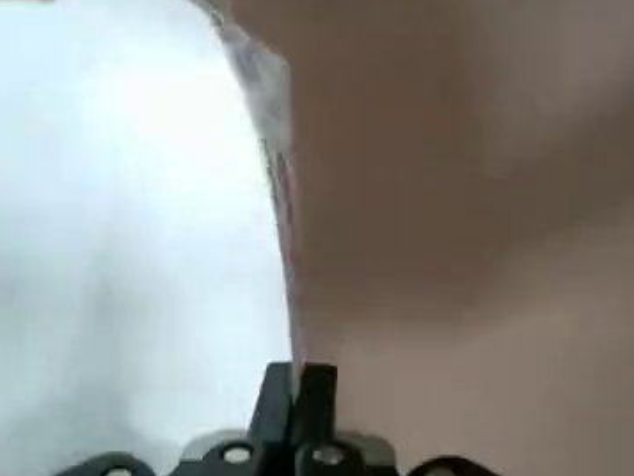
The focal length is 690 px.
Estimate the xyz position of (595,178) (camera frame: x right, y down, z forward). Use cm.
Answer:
(10.2, -2.2, 24.8)

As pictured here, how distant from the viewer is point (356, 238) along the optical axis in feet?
0.945

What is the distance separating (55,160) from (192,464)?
112mm

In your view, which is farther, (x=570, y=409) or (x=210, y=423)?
(x=570, y=409)

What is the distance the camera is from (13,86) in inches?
7.52

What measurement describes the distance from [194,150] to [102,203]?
0.036m

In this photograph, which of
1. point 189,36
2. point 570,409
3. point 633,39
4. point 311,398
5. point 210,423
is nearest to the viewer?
point 311,398

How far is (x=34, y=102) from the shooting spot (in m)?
0.190

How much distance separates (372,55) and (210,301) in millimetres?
128

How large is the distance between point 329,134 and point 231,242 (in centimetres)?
11.6

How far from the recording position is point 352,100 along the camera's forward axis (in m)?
0.270

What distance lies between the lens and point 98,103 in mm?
181

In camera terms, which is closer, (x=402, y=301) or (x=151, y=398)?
(x=151, y=398)

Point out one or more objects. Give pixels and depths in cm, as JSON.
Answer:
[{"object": "white box", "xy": [116, 240], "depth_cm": 19.1}]

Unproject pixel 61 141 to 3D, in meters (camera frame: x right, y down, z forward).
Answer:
(-0.070, -0.027, 0.190)

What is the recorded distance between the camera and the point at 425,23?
251 mm

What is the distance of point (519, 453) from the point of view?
29.4cm

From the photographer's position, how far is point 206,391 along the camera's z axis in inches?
7.38
